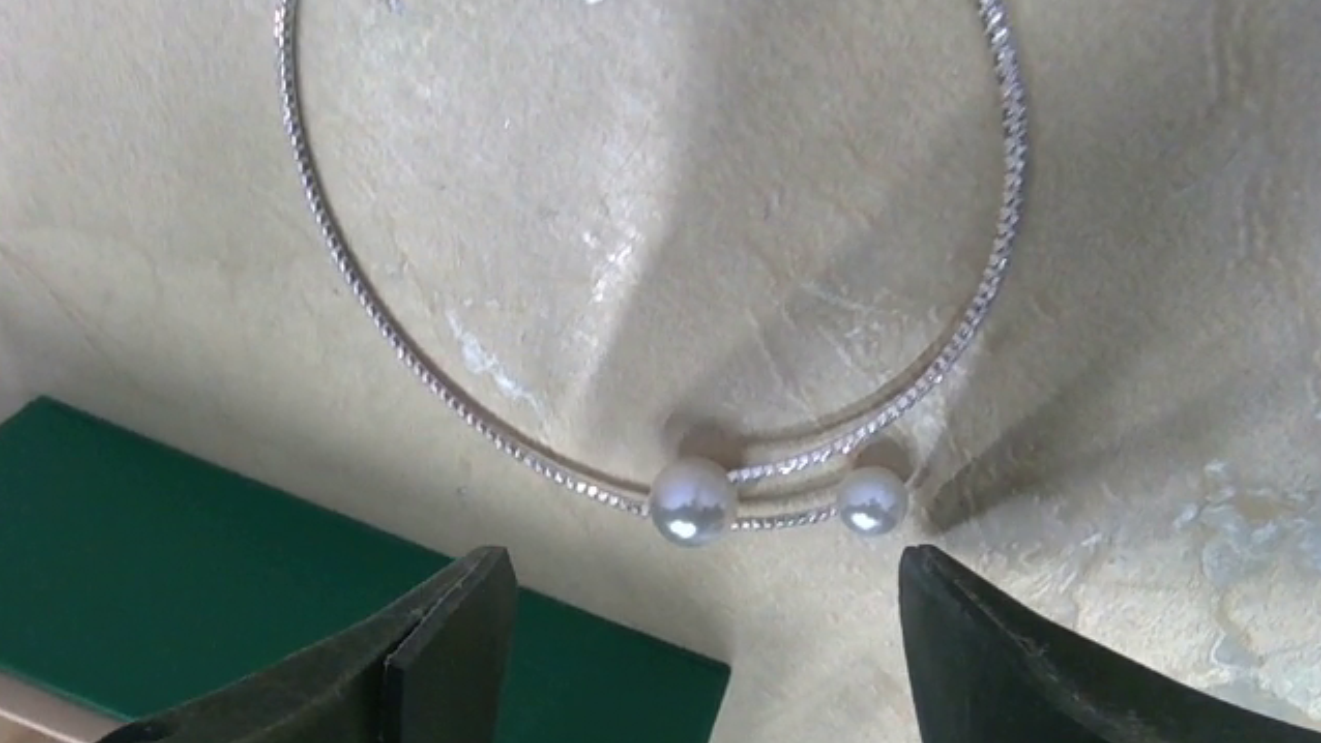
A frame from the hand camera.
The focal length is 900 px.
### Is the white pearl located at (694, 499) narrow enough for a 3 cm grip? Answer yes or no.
Yes.

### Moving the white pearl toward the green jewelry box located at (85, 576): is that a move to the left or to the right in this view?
Left.

